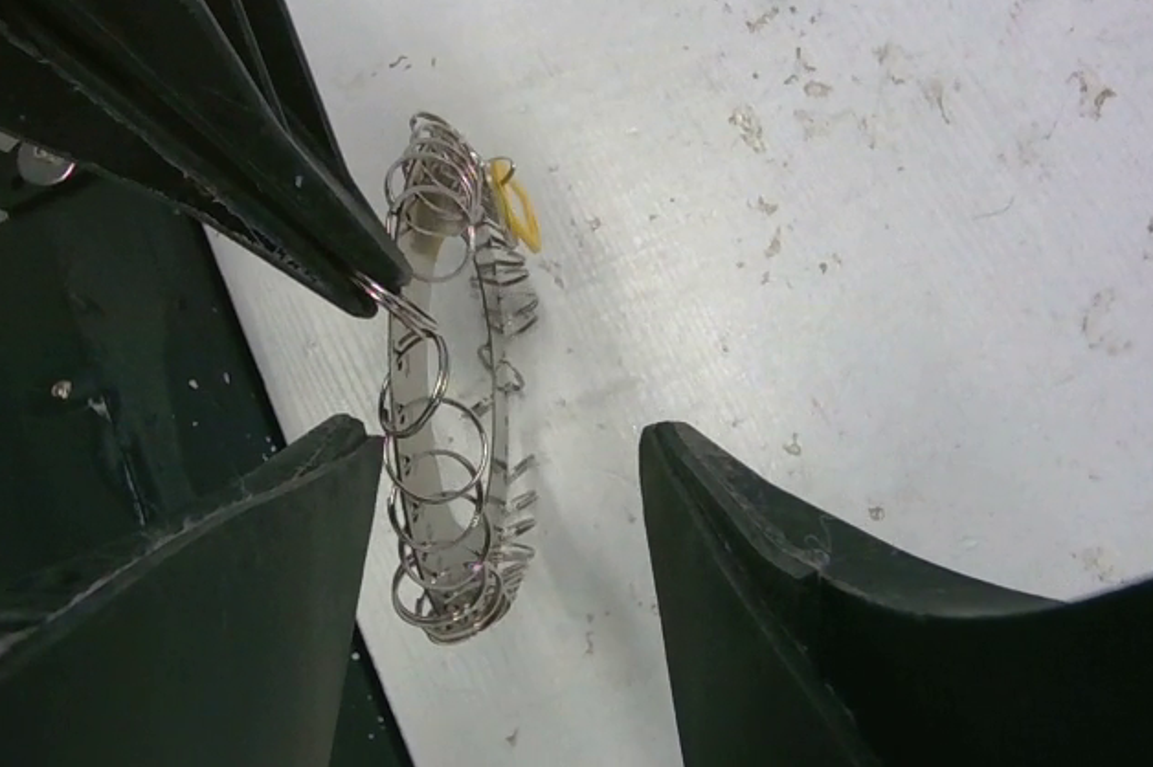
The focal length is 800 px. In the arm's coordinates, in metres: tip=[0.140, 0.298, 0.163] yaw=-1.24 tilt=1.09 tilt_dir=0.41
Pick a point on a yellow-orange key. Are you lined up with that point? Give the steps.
Yellow-orange key: pixel (516, 206)
Going straight down, the gripper lands at: (570, 469)
Offset right in the image: about -0.021 m
Offset up in the image: about 0.108 m
Image right, in the arm's axes = (cos(yaw), sin(yaw)) = (cos(-1.24), sin(-1.24)) = (0.325, -0.946)
Image up, in the arm's axes = (-sin(yaw), cos(yaw)) = (0.946, 0.325)
Move = offset right * image right + offset up * image up = -0.021 * (0.325, -0.946) + 0.108 * (0.946, 0.325) = (0.095, 0.055) m
Target = tip + move = (0.140, 0.298) + (0.095, 0.055) = (0.235, 0.353) m
Distance to move = sqrt(0.095^2 + 0.055^2) = 0.110 m
Lined up (within 0.02 m)? 0.110 >= 0.02, so no
